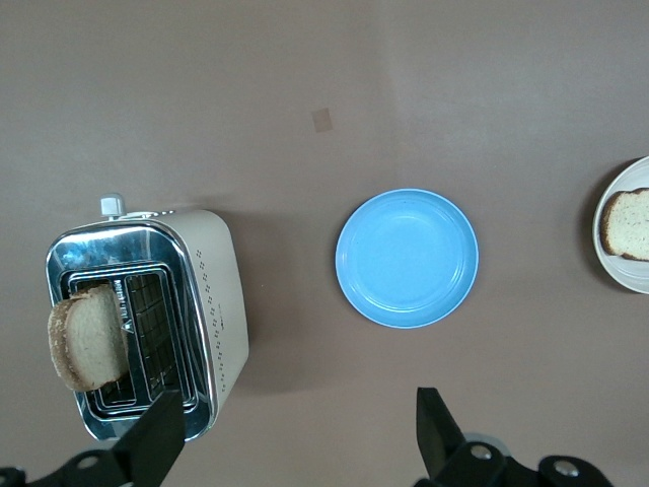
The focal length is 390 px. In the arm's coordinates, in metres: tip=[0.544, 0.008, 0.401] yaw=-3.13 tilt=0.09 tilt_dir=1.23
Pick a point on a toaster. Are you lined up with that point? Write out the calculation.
Toaster: pixel (167, 263)
Spot straight below the gripper: (330, 241)
Gap right in the picture ≈ -0.156 m
Gap up in the picture ≈ 0.010 m, ignoring height (the point only appears below the landing spot because of the viewpoint)
Picture right, in the arm's axes = (cos(yaw), sin(yaw)) = (cos(-3.13), sin(-3.13)) = (-1.000, -0.012)
Picture up, in the arm's axes = (-sin(yaw), cos(yaw)) = (0.012, -1.000)
Move = gap right × picture right + gap up × picture up = -0.156 × (-1.000, -0.012) + 0.010 × (0.012, -1.000) = (0.156, -0.008) m
Goal = tip + move = (0.544, 0.008) + (0.156, -0.008) = (0.700, 0.000) m
Length of the move = √(0.156² + (-0.008)²) = 0.156 m
Lined up (within 0.02 m)? 0.156 ≥ 0.02, so no
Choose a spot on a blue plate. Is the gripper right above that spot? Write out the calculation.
Blue plate: pixel (407, 251)
Spot straight below the gripper: (330, 241)
Gap right in the picture ≈ 0.110 m
Gap up in the picture ≈ -0.014 m
Picture right, in the arm's axes = (cos(yaw), sin(yaw)) = (cos(-3.13), sin(-3.13)) = (-1.000, -0.012)
Picture up, in the arm's axes = (-sin(yaw), cos(yaw)) = (0.012, -1.000)
Move = gap right × picture right + gap up × picture up = 0.110 × (-1.000, -0.012) + (-0.014) × (0.012, -1.000) = (-0.110, 0.013) m
Goal = tip + move = (0.544, 0.008) + (-0.110, 0.013) = (0.434, 0.021) m
Length of the move = √((-0.110)² + 0.013²) = 0.111 m
Lined up (within 0.02 m)? 0.111 ≥ 0.02, so no
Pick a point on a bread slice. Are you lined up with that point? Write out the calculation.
Bread slice: pixel (84, 327)
Spot straight below the gripper: (330, 241)
Gap right in the picture ≈ -0.233 m
Gap up in the picture ≈ -0.047 m
Picture right, in the arm's axes = (cos(yaw), sin(yaw)) = (cos(-3.13), sin(-3.13)) = (-1.000, -0.012)
Picture up, in the arm's axes = (-sin(yaw), cos(yaw)) = (0.012, -1.000)
Move = gap right × picture right + gap up × picture up = -0.233 × (-1.000, -0.012) + (-0.047) × (0.012, -1.000) = (0.232, 0.050) m
Goal = tip + move = (0.544, 0.008) + (0.232, 0.050) = (0.776, 0.058) m
Length of the move = √(0.232² + 0.050²) = 0.237 m
Lined up (within 0.02 m)? 0.237 ≥ 0.02, so no
